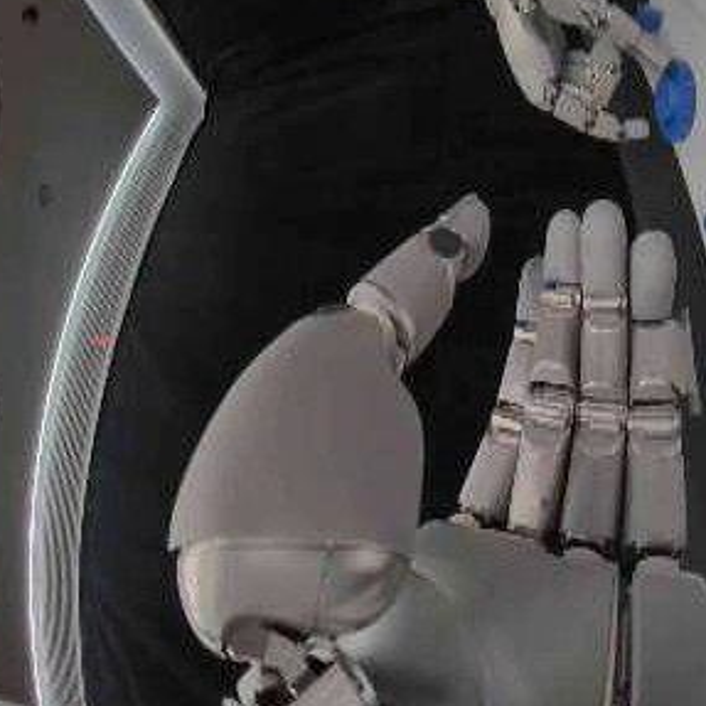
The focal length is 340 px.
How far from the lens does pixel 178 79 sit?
4.694 ft

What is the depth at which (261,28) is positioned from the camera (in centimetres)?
130.0

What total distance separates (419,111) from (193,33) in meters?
1.375

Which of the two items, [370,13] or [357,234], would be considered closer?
[357,234]

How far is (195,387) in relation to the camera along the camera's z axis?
1.014 meters

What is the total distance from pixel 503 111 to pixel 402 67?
0.427m

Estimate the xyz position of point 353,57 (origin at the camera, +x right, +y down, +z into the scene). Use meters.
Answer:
(-0.050, -0.902, 1.105)

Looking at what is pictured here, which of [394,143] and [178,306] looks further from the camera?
[178,306]

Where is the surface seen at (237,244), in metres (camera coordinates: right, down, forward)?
(-0.399, -0.282, 1.096)

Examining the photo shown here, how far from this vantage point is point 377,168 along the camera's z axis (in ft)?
2.826

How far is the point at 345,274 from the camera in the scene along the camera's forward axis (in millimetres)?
814

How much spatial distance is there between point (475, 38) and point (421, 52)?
0.186 metres

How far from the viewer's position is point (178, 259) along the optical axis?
4.242 ft

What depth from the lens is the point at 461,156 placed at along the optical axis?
0.729 meters

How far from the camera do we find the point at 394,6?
1.025 m

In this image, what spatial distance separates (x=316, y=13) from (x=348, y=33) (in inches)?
7.32

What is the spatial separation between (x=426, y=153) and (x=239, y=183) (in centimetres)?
76.8

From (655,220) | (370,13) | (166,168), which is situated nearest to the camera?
(655,220)

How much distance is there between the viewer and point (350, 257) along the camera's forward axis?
2.699 ft

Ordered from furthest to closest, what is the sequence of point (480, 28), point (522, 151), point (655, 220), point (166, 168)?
point (166, 168) > point (480, 28) > point (522, 151) > point (655, 220)

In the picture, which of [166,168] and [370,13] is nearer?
[370,13]

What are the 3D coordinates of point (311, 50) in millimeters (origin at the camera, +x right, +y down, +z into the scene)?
(-253, -1080, 1293)

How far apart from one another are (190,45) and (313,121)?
1018 mm
